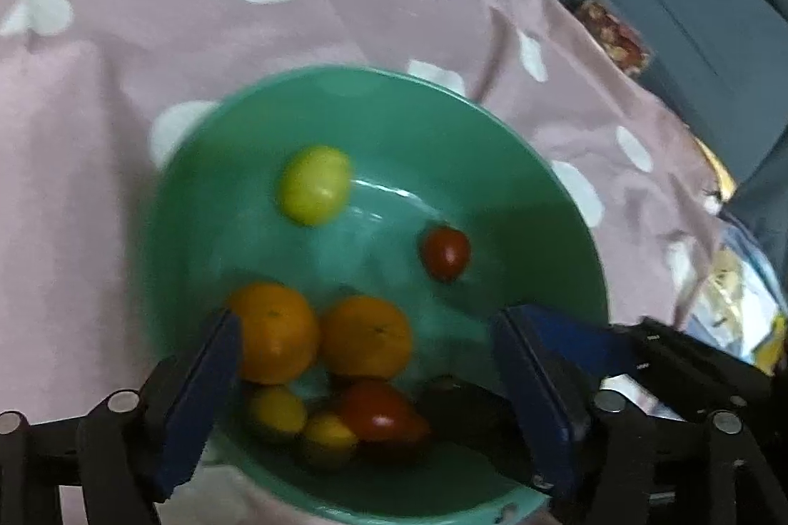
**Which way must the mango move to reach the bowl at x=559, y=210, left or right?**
right

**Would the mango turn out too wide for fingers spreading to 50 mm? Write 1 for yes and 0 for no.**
0

